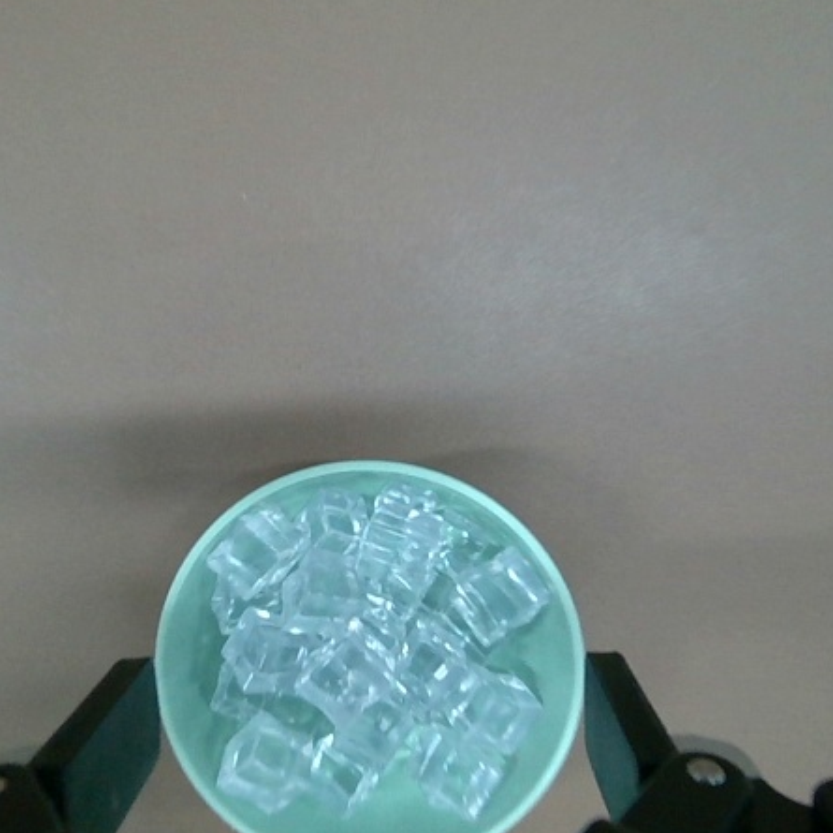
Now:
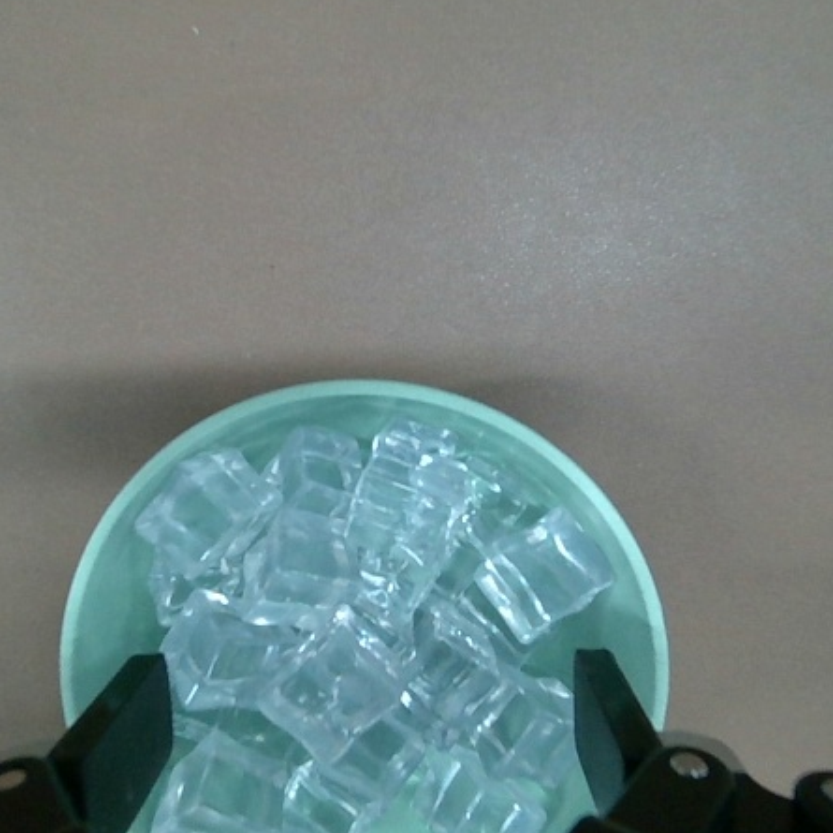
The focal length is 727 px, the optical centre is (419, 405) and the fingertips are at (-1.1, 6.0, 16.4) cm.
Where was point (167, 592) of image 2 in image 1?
[227, 610]
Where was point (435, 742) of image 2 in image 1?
[421, 719]
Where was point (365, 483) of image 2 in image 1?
[370, 531]
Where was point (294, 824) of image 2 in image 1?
[319, 785]
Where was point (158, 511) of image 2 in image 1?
[222, 551]
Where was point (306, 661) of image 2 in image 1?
[327, 658]
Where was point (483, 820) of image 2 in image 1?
[456, 775]
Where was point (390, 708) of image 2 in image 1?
[388, 693]
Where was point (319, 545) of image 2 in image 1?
[336, 575]
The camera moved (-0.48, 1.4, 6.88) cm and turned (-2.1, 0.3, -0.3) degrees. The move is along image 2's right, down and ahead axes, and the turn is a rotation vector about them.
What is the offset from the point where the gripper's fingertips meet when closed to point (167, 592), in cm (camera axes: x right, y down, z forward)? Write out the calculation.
Same point in image 1: (227, 610)
Lens distortion: small
Without the rotation = (227, 610) rotated by (2.1, -0.3, 0.3) degrees = (224, 581)
Disparity in x = 224 - 167 = 57 px
Pixels from centre = 224 - 419 = -195 px
Depth = (focal length * move right - pixels from centre * move ahead) / disparity = (727 * (-0.48) - (-195) * 6.88) / 57 = (-348.96 - (-1341.6)) / 57 = 992.64 / 57 = 17.4 cm
Right of the camera = (x - centre x) * depth / focal length = (167 - 419) * 17.4 / 727 = -6.0 cm
Down from the camera = (y - centre y) * depth / focal length = (592 - 405) * 17.4 / 727 = 4.5 cm
Offset = (right, down, depth) - fingertips = (-6.0, 4.5, 17.4) - (-1.1, 6.0, 16.4) = (-4.9, -1.5, 1.0) cm
Between the fingers? maybe
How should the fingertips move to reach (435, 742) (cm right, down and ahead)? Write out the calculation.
Same point in image 1: (421, 719)
Lens distortion: small
Without the rotation = (421, 719) rotated by (2.1, -0.3, 0.3) degrees = (416, 688)
Disparity in y = 688 - 742 = -54 px
Pixels from centre = 688 - 405 = 283 px
Depth = (focal length * move down - pixels from centre * move ahead) / disparity = (727 * 1.4 - 283 * 6.88) / (-54) = (1017.8 - 1947.04) / (-54) = -929.24 / (-54) = 17.2 cm
Right of the camera = (x - centre x) * depth / focal length = (435 - 419) * 17.2 / 727 = 0.4 cm
Down from the camera = (y - centre y) * depth / focal length = (742 - 405) * 17.2 / 727 = 8.0 cm
Offset = (right, down, depth) - fingertips = (0.4, 8.0, 17.2) - (-1.1, 6.0, 16.4) = (1.5, 2.0, 0.8) cm
Between the fingers? no
